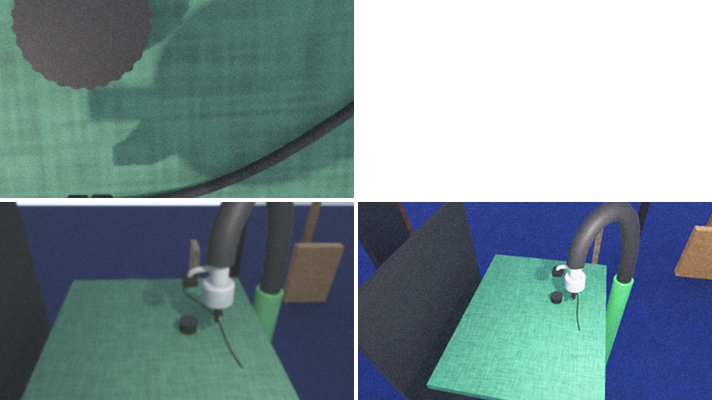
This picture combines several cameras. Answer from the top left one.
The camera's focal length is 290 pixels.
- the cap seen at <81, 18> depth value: 10.1 cm.
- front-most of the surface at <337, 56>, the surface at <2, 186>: The surface at <2, 186>.
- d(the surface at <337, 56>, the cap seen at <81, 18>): 12.8 cm.
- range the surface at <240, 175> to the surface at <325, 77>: 6.5 cm.
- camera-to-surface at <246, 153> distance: 16.7 cm.
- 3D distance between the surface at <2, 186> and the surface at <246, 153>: 12.8 cm.
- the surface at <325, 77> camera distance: 16.5 cm.
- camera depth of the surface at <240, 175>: 16.3 cm.
